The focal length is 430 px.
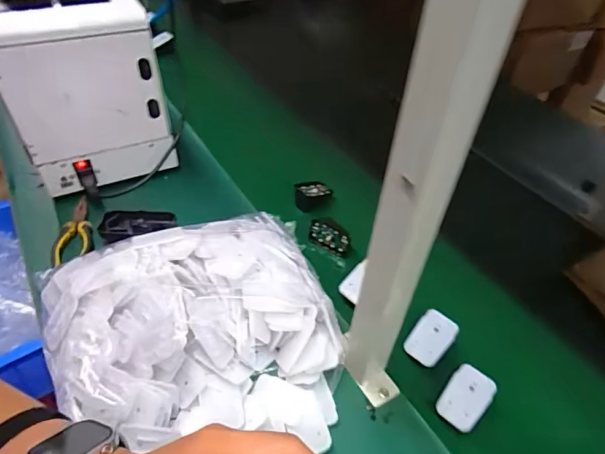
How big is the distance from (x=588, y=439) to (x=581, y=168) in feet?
2.024

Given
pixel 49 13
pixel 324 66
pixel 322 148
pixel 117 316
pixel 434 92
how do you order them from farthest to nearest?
1. pixel 322 148
2. pixel 324 66
3. pixel 49 13
4. pixel 117 316
5. pixel 434 92

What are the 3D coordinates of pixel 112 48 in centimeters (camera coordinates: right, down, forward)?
(-27.6, -26.0, 64.4)

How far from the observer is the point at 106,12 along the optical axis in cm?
61.9

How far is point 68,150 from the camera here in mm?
694

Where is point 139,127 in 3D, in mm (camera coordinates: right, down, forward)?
(-268, -163, 721)

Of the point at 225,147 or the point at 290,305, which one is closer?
the point at 290,305

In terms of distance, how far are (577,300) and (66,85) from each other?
844 mm

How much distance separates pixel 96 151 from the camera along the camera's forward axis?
0.708 metres

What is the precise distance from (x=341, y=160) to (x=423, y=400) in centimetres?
128.2

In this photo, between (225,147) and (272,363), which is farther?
(225,147)

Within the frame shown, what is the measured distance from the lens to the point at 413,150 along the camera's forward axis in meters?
0.322

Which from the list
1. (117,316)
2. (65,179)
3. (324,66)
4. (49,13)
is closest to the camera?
(117,316)

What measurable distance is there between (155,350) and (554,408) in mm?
587

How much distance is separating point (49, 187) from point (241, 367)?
0.462 metres

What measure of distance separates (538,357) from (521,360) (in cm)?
2.6

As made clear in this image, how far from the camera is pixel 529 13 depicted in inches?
54.03

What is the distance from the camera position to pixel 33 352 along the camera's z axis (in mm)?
681

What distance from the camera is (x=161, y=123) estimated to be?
73.3 centimetres

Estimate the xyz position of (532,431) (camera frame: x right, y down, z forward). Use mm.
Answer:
(350, 311, 636)

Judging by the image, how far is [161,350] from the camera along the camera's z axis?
1.549 ft

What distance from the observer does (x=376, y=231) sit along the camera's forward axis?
38.1cm

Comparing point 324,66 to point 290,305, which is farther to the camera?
point 324,66
